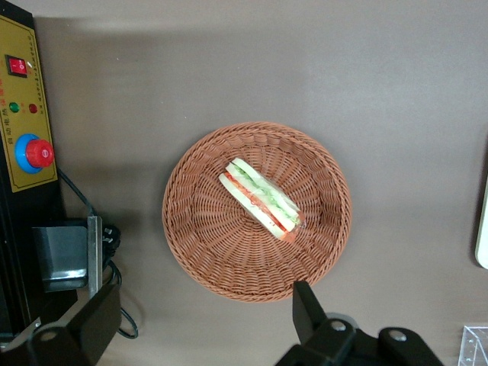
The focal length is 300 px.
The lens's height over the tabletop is 49.6 cm.
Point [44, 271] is 8.6 cm above the tabletop.
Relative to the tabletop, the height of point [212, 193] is 1.6 cm.
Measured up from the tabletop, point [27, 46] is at 3.2 cm.
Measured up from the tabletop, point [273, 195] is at 10.2 cm.
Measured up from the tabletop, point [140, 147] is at 0.0 cm.
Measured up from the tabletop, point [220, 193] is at 1.7 cm.
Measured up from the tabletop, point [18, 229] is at 11.8 cm.
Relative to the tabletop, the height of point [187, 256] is 4.8 cm.
